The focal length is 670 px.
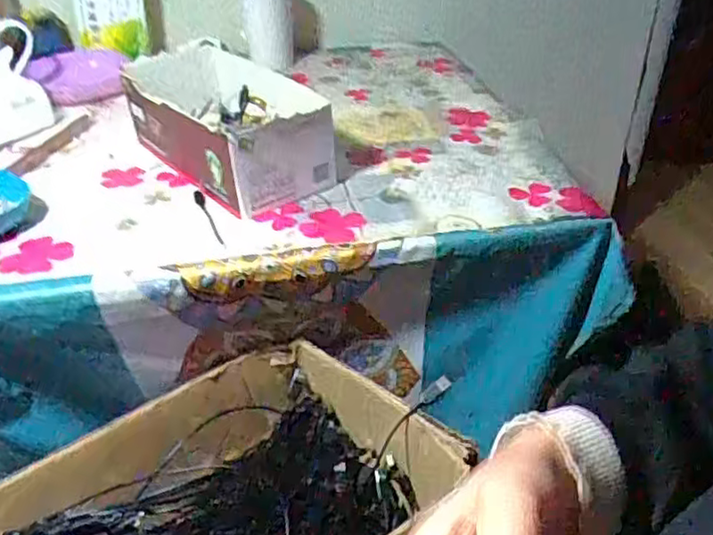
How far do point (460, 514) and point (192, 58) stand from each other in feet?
2.305

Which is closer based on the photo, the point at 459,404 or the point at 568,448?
the point at 568,448

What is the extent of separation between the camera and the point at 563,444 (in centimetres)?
31.2

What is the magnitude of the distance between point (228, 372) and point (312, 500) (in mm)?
164

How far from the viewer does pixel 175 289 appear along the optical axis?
2.066ft

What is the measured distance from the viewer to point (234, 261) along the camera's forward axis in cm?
64.0

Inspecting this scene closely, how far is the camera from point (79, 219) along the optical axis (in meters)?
0.688

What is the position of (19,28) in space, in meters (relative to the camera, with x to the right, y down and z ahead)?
(-0.406, -0.288, 0.870)

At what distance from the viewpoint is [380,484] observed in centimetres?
71.3

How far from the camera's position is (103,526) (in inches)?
23.16

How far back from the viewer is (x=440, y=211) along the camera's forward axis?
0.709m

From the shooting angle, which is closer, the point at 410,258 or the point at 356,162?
the point at 410,258

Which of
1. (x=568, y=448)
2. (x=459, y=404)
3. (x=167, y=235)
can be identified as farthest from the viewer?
(x=459, y=404)

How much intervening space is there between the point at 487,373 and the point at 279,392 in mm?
255

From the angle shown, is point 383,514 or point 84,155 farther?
point 84,155

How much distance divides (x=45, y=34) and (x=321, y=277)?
0.631m

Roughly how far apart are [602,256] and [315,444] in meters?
0.379

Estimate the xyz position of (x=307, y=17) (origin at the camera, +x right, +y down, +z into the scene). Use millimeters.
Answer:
(-79, -425, 1179)

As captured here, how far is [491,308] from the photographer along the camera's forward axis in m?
0.751

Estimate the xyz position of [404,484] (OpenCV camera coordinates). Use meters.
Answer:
(0.051, 0.227, 0.688)

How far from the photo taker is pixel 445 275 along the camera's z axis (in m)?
0.698

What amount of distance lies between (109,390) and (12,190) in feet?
0.729

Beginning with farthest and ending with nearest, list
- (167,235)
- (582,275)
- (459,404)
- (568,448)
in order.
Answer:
(459,404) → (582,275) → (167,235) → (568,448)
